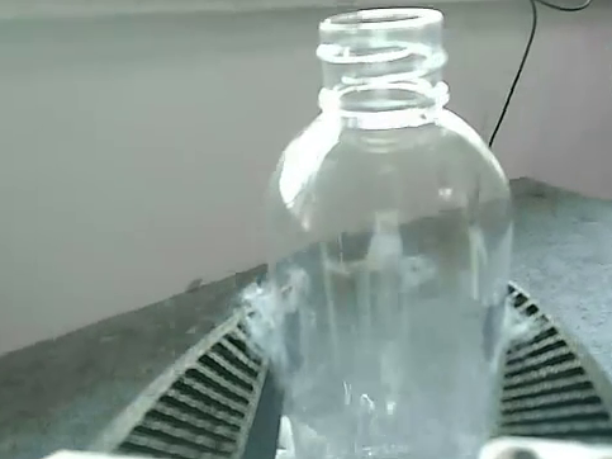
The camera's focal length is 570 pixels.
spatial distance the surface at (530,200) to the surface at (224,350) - 68 cm
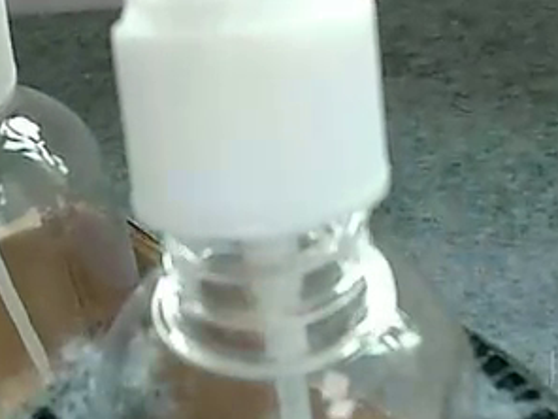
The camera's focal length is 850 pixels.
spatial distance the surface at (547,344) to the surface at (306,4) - 16 cm
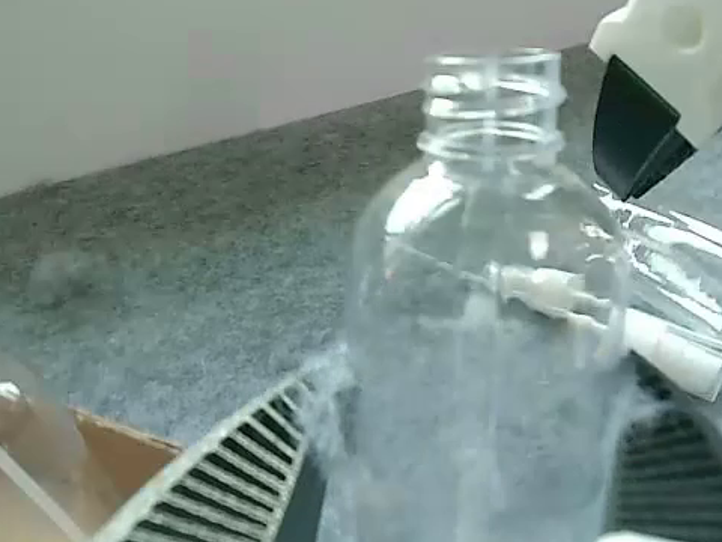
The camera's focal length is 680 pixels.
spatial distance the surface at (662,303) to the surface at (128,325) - 24 cm
